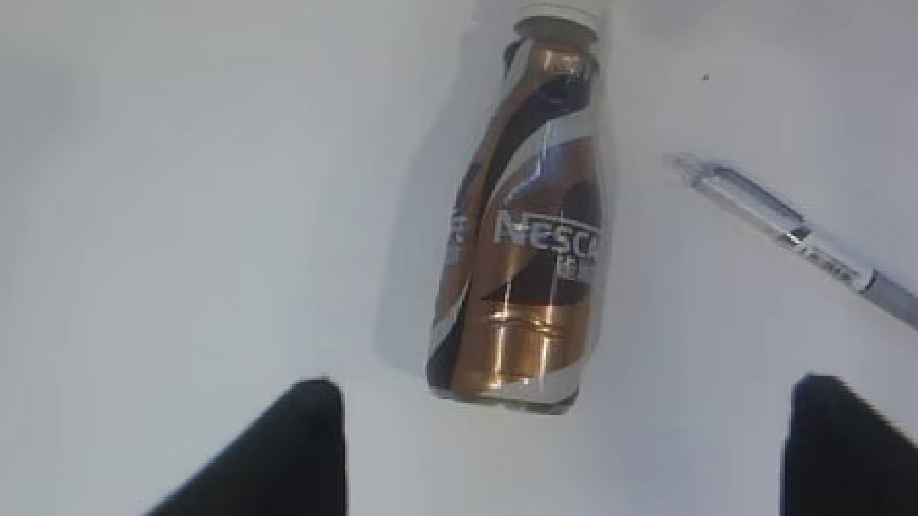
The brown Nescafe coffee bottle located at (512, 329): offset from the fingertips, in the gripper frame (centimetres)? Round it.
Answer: left 2, down 10, forward 21
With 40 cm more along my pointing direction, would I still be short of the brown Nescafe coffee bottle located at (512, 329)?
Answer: no
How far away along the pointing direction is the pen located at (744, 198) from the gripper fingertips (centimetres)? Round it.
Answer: 29
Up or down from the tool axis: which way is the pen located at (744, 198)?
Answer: down
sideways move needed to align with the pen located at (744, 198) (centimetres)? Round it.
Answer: right 8
